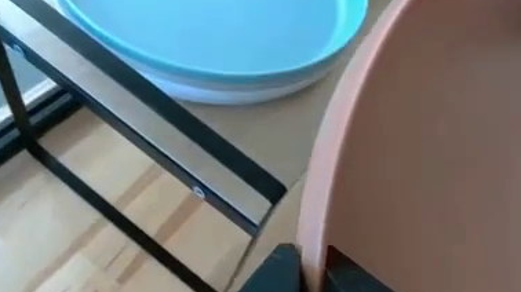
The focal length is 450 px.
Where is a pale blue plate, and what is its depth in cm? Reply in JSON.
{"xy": [226, 10], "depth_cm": 27.2}
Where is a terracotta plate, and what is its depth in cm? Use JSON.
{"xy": [495, 189], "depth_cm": 14.7}
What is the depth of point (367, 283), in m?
0.083
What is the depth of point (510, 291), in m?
0.153
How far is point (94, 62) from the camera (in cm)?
20.5
